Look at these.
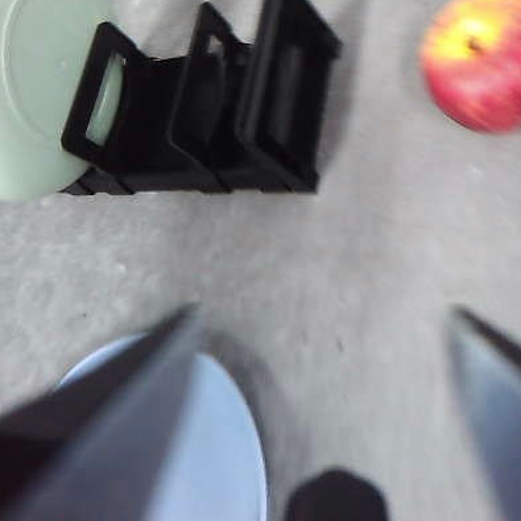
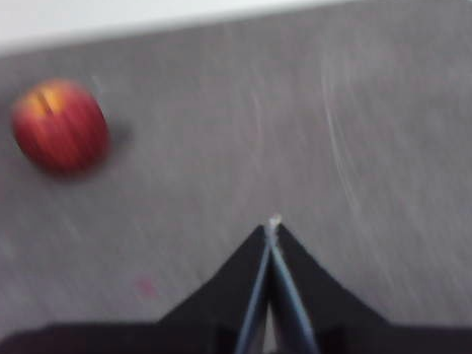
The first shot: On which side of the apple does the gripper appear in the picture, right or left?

Left

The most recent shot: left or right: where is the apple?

Left

